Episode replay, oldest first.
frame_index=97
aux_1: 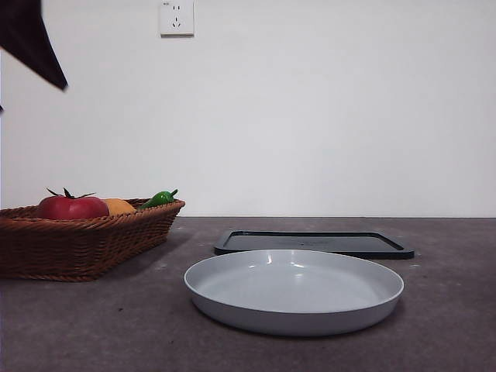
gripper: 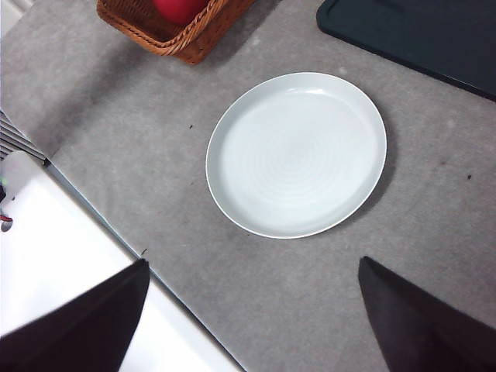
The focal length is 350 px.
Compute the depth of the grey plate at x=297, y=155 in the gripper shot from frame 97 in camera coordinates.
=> approx. 14.4 inches
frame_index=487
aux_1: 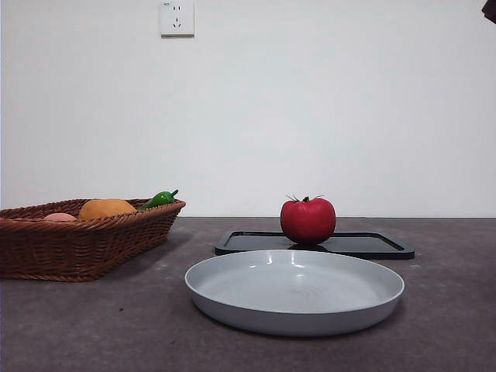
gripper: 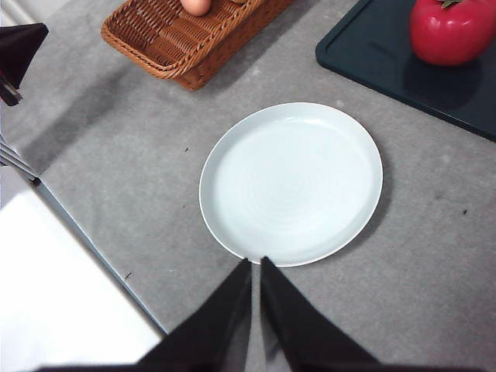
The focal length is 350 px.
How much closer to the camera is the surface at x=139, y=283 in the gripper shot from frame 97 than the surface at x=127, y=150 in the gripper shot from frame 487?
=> 13.4 inches
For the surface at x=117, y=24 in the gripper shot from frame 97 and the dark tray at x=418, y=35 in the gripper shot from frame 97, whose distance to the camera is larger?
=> the surface at x=117, y=24 in the gripper shot from frame 97
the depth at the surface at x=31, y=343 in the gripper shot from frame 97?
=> approx. 2.8 inches
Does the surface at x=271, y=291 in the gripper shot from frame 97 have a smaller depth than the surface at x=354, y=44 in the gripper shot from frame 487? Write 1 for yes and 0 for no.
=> 1
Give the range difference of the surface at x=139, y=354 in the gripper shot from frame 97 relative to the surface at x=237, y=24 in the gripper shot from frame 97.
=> approx. -4.8 inches
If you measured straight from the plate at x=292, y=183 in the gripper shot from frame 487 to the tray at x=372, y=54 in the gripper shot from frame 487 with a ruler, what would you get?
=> approx. 7.3 inches
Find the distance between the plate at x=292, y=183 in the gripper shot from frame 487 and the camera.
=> approx. 14.2 inches
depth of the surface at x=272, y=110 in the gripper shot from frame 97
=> approx. 15.5 inches
